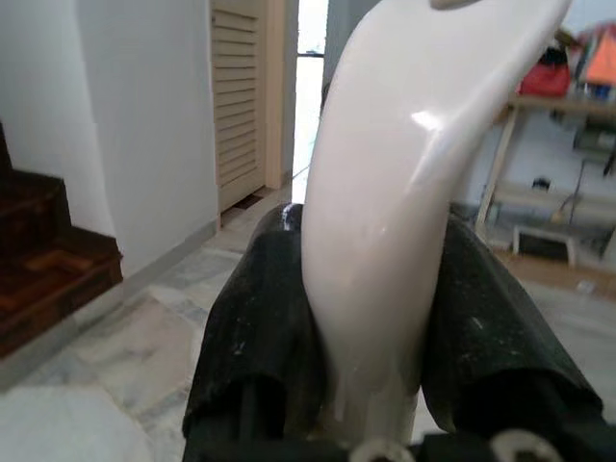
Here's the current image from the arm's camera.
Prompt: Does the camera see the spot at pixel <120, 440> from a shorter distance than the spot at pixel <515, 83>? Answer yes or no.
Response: No.

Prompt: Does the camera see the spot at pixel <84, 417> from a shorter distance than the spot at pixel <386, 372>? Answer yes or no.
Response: No.

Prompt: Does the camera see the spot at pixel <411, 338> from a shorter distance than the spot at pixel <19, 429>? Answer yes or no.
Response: Yes.

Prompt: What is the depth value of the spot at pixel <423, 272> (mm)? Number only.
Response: 55

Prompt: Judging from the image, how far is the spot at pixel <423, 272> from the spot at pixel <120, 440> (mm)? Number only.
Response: 1050

